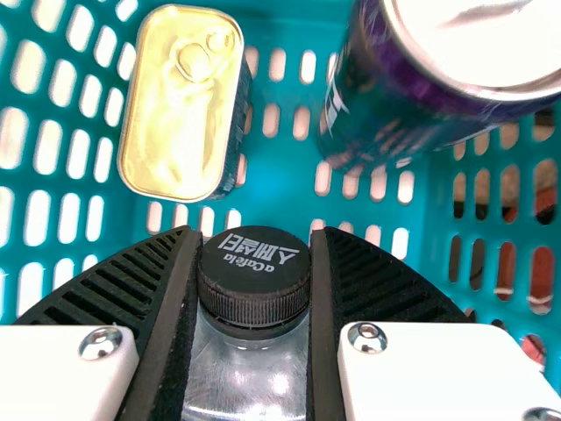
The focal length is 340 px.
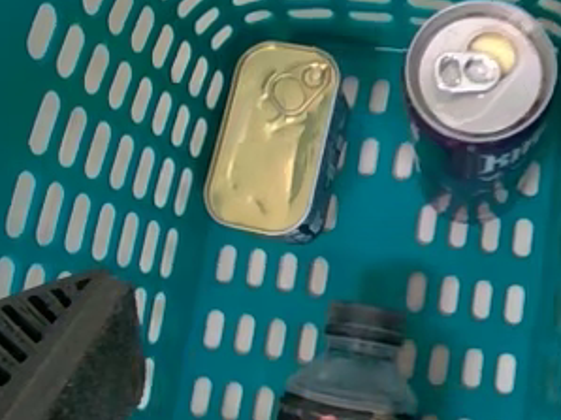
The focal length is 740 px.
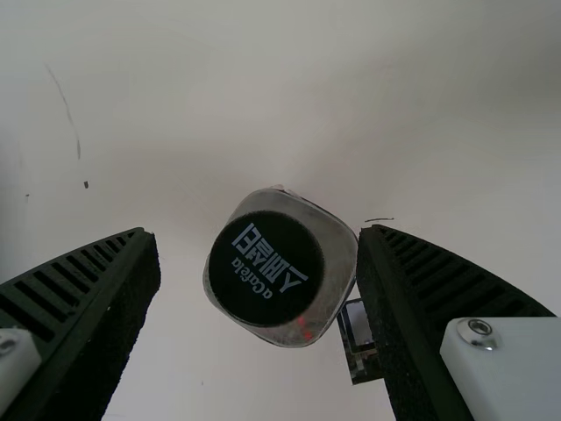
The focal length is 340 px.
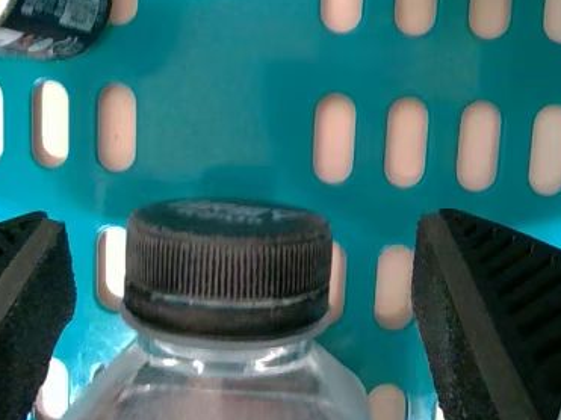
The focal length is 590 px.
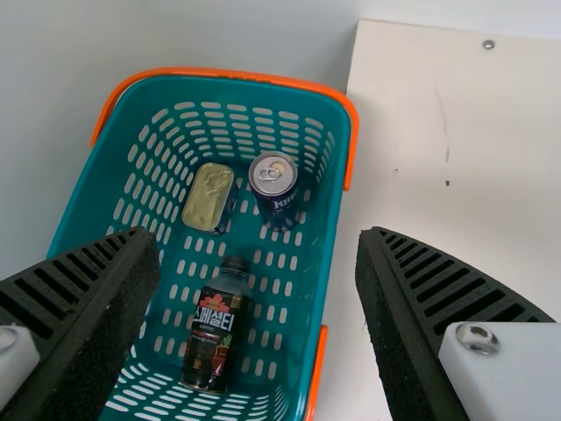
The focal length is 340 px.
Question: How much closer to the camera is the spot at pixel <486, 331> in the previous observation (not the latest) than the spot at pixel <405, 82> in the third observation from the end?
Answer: 20.2cm.

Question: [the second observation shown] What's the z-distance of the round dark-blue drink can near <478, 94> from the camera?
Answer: 25.9cm.

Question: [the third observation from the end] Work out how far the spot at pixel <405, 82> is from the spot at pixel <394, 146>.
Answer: 5.7cm.

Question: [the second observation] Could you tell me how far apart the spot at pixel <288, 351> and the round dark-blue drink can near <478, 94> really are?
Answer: 20.5cm.

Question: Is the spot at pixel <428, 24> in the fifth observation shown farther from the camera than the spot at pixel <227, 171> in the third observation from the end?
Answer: Yes.

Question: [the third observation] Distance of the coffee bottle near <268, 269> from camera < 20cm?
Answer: Yes.

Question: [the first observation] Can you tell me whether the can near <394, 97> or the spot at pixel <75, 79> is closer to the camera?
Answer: The can near <394, 97>.

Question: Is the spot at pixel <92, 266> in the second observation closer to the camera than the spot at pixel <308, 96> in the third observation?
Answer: No.

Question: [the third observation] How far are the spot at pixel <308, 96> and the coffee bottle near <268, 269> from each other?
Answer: 21.9cm.

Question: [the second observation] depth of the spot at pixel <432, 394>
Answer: 38.8cm.

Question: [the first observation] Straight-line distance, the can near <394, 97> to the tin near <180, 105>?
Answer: 12.7cm.

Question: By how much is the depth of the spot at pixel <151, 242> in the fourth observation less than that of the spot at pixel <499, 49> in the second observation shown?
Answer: 15.8cm.

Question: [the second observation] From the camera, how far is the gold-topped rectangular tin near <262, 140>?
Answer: 38.8cm.

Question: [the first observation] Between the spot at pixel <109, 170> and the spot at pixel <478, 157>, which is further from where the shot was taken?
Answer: The spot at pixel <109, 170>.

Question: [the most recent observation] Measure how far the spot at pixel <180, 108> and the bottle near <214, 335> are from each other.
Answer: 28.9cm.

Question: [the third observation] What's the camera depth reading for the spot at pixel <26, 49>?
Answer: 33.7cm.

